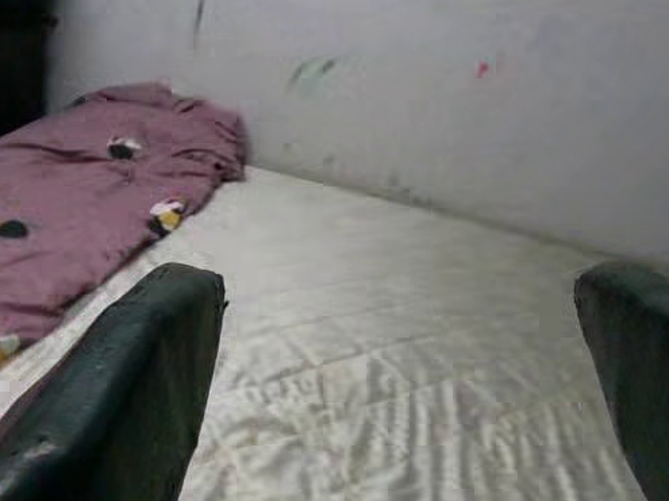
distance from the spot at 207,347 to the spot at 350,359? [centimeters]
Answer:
68.9 centimeters
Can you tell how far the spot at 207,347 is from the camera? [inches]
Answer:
3.8 inches
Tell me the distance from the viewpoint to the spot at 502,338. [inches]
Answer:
35.3 inches
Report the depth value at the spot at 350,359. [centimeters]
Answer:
77.0 centimeters
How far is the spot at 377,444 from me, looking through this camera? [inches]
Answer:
25.0 inches
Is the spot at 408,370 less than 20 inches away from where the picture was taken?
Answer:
No
